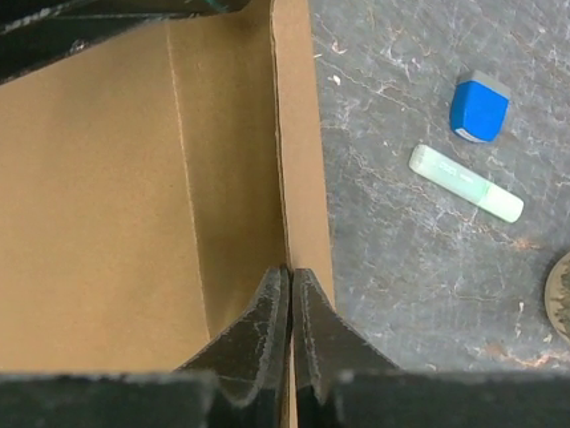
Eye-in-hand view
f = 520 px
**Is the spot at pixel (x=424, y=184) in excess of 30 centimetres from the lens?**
yep

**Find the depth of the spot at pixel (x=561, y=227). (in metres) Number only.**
0.486

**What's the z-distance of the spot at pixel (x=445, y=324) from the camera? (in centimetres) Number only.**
43.7

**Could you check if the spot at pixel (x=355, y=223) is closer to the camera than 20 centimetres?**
nope

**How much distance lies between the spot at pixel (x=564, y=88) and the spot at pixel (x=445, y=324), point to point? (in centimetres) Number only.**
25.5

